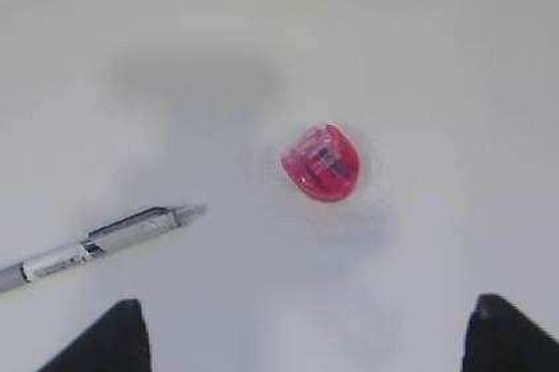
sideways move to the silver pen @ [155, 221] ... Left by 0.08 m
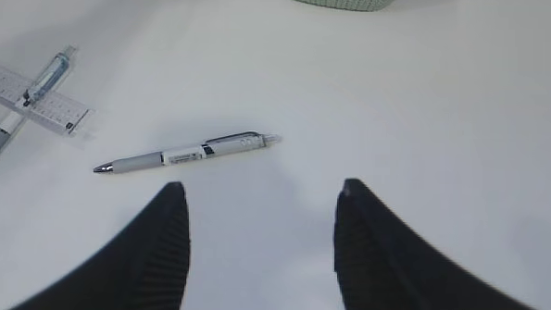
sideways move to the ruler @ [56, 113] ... Left by 0.17 m
